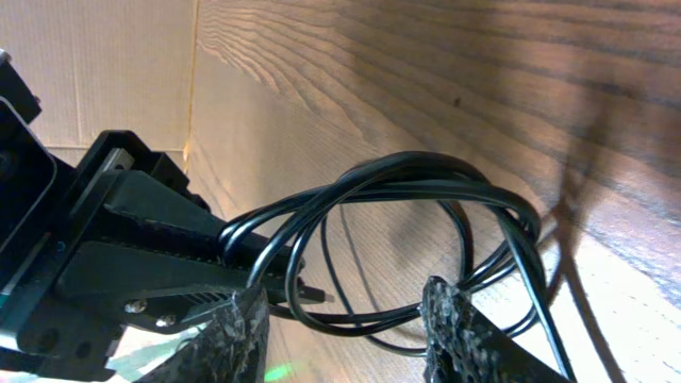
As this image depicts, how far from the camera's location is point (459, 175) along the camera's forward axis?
0.373 feet

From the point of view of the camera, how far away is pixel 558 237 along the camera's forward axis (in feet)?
0.44

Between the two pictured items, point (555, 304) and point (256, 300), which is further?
point (555, 304)

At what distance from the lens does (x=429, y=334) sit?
0.09m

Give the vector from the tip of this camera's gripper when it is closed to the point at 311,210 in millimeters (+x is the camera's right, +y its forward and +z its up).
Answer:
(-8, 11, 29)

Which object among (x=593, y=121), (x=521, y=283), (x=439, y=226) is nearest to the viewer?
(x=593, y=121)

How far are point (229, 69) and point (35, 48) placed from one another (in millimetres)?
431

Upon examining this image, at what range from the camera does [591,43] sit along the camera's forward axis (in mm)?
123

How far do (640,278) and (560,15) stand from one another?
9.9cm

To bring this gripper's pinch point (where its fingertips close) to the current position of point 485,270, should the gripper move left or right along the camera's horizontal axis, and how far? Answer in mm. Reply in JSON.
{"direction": "right", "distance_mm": 69}

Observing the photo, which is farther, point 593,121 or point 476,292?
point 476,292

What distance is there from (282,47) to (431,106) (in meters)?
0.22

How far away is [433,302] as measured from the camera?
0.08m

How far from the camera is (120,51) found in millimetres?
706

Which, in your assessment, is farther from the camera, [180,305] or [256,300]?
[180,305]

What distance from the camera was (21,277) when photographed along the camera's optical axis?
0.12 meters

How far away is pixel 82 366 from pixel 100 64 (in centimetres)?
75.4

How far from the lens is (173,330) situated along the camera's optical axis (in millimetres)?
152

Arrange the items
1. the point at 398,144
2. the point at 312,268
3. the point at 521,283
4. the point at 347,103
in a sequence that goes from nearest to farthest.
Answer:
1. the point at 521,283
2. the point at 398,144
3. the point at 347,103
4. the point at 312,268

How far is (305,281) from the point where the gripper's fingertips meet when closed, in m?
0.23

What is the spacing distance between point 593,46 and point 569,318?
3.99 inches

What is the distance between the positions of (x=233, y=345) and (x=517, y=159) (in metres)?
0.13

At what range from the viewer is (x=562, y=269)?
133 mm

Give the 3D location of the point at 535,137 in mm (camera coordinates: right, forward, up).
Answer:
(81, 141, 21)

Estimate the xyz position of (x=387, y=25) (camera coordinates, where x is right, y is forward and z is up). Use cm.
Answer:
(3.2, 21.7, 10.4)

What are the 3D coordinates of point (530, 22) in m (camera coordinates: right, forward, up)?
(0.080, 0.141, 0.069)

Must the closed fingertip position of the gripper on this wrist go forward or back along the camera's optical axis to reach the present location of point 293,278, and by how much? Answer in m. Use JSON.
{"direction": "forward", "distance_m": 0.031}
